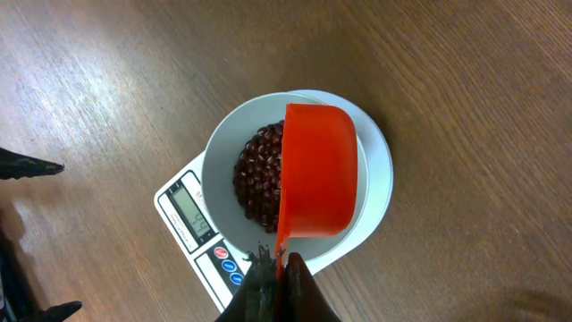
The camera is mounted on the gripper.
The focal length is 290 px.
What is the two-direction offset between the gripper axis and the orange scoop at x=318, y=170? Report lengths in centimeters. 1.2 centimeters to the right, then 2.7 centimeters up
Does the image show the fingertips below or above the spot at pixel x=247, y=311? above
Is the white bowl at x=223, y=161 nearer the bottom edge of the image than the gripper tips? nope
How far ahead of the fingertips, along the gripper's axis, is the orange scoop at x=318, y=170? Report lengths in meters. 0.016 meters
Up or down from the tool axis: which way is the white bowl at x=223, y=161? down
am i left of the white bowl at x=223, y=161 nope
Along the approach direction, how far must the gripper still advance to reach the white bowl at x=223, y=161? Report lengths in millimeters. 143 millimeters
